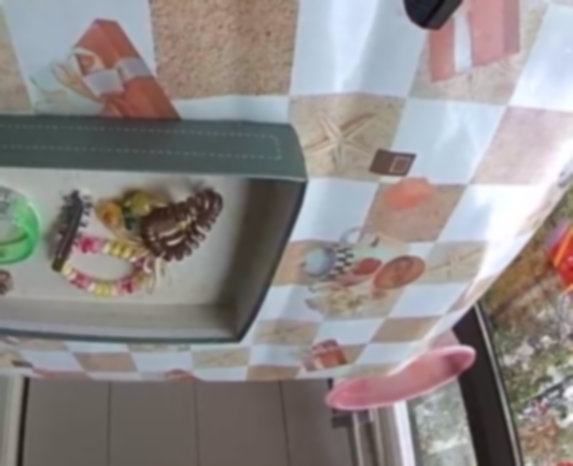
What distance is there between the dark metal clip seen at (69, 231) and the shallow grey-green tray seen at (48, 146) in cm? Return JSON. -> {"result_cm": 8.4}
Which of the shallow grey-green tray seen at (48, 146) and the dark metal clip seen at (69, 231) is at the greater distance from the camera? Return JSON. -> {"result": "dark metal clip"}
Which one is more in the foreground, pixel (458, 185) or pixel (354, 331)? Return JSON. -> {"result": "pixel (458, 185)"}
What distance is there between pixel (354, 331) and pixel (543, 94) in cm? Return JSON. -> {"result_cm": 30.7}
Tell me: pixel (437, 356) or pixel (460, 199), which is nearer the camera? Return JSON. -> {"result": "pixel (460, 199)"}
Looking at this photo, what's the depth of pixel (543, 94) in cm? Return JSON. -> {"result_cm": 24.4}
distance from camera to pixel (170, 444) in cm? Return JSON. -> {"result_cm": 144.9}
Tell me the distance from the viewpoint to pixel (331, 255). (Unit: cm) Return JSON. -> {"result_cm": 36.1}
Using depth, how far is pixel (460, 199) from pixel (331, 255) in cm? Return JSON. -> {"result_cm": 10.3}
